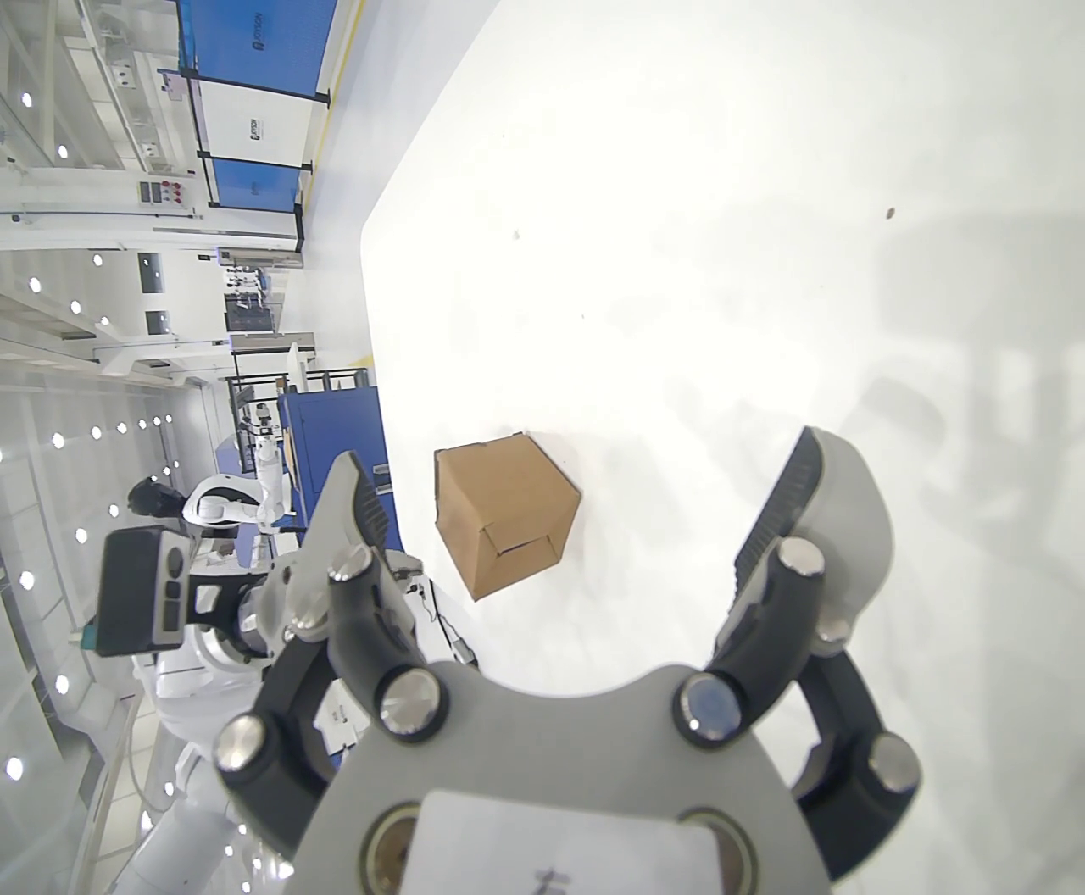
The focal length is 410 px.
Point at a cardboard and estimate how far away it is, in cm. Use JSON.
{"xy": [506, 508], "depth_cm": 27.8}
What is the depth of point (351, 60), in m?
3.081
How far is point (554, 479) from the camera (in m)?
0.312
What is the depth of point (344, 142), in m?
3.393
